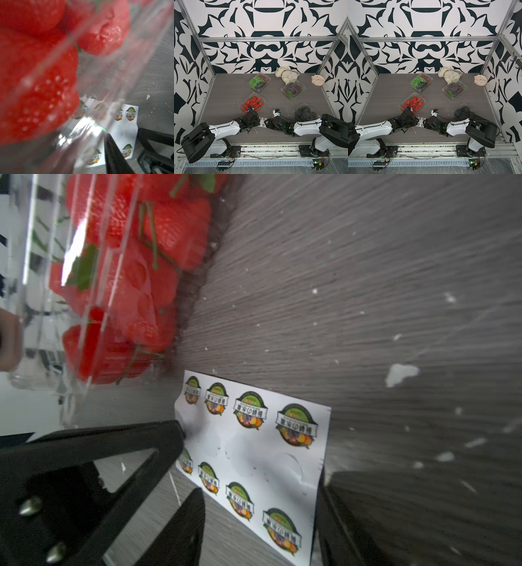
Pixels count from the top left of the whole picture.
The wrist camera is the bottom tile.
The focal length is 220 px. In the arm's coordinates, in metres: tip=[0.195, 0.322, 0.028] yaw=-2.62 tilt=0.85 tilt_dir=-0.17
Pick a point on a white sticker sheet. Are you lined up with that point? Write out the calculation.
White sticker sheet: pixel (252, 463)
Spot straight below the gripper: (267, 497)
Gap right in the image ≈ -0.022 m
Gap up in the image ≈ 0.006 m
Image right, in the arm's axes = (cos(yaw), sin(yaw)) = (cos(-2.62), sin(-2.62)) = (-0.867, -0.498)
Image up, in the arm's axes = (-sin(yaw), cos(yaw)) = (0.498, -0.867)
Move = gap right * image right + gap up * image up = -0.022 * (-0.867, -0.498) + 0.006 * (0.498, -0.867) = (0.022, 0.006) m
Target = tip + move = (0.195, 0.322) + (0.022, 0.006) = (0.217, 0.328) m
Length of the move = sqrt(0.022^2 + 0.006^2) = 0.023 m
Lined up (within 0.02 m)? 0.023 >= 0.02, so no
